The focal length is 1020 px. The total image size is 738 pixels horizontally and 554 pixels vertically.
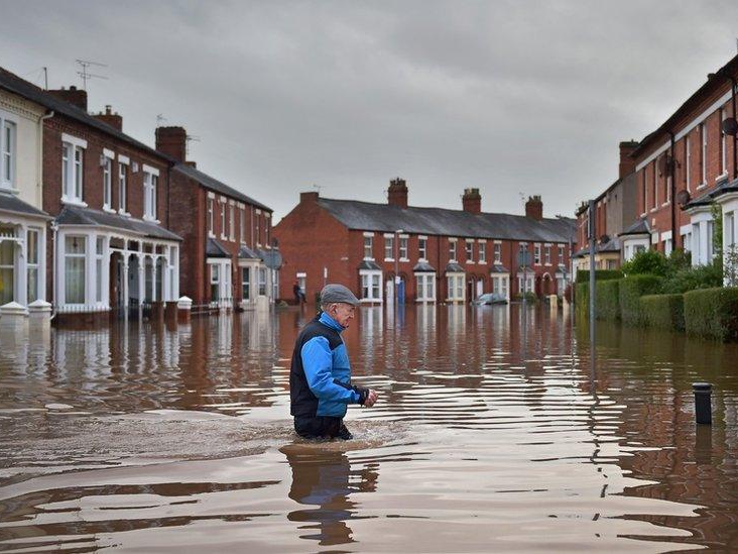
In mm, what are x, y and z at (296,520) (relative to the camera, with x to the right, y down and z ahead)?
(-403, 1360, 5756)

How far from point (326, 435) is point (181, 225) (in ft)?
133

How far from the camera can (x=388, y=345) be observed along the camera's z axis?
21.9m

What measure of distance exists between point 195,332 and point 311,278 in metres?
49.0

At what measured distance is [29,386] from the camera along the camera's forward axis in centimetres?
1288

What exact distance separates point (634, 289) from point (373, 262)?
50065 millimetres

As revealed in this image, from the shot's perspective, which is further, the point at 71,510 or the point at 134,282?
the point at 134,282

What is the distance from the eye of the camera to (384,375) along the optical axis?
573 inches

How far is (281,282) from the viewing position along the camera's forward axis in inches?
3075

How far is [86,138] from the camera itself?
3524 cm

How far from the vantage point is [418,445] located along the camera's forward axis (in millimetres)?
8241

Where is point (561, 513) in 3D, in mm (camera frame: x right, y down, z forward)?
(1095, 1345, 5809)

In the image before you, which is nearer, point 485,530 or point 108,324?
point 485,530

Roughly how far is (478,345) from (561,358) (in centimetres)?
444

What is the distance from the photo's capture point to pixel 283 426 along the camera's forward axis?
30.5 ft

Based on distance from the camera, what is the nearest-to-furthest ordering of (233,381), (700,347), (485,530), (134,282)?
(485,530) < (233,381) < (700,347) < (134,282)

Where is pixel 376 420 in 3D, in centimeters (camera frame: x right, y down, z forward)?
(7, 136, 973)

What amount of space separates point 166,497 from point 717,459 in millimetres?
3893

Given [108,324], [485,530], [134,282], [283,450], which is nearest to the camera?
[485,530]

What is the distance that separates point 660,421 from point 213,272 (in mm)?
41793

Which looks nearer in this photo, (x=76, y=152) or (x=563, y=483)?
(x=563, y=483)

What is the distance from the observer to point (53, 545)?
5.27 m

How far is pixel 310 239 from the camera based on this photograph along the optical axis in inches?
3064
